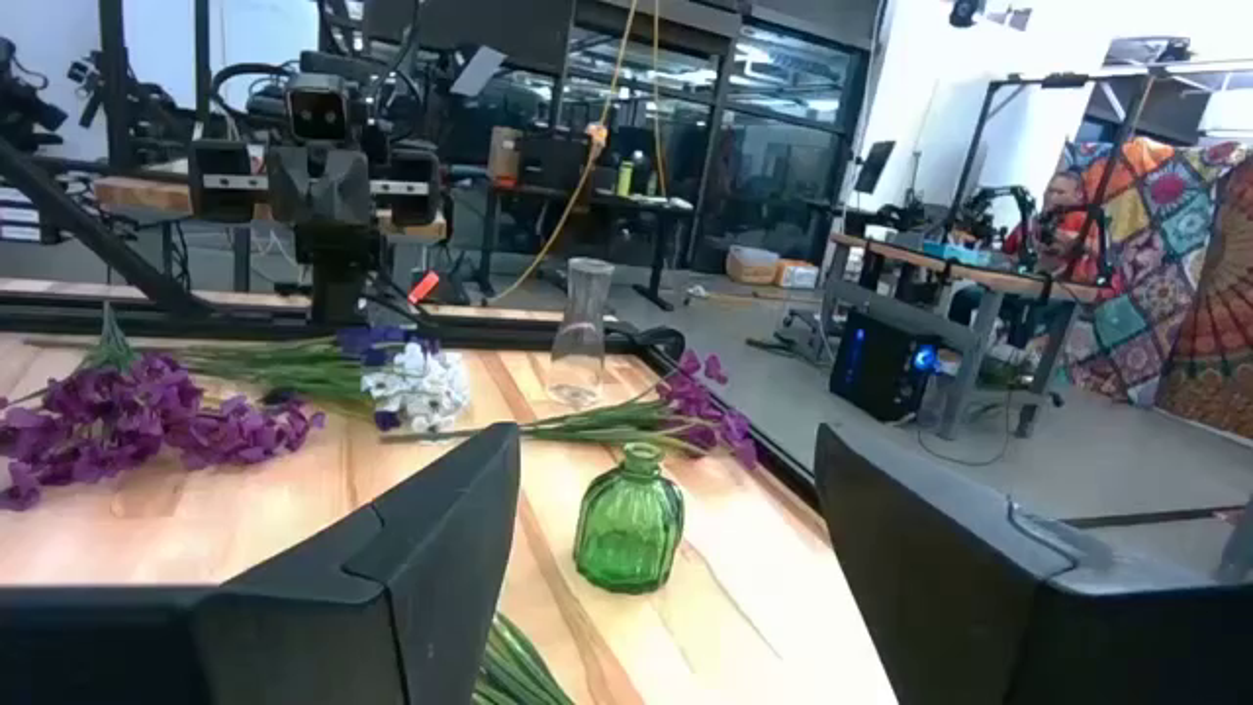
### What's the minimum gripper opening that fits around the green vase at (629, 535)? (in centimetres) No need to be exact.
6 centimetres.

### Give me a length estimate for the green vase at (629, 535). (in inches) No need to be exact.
4 inches.

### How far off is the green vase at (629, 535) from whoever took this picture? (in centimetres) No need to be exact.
38 centimetres.

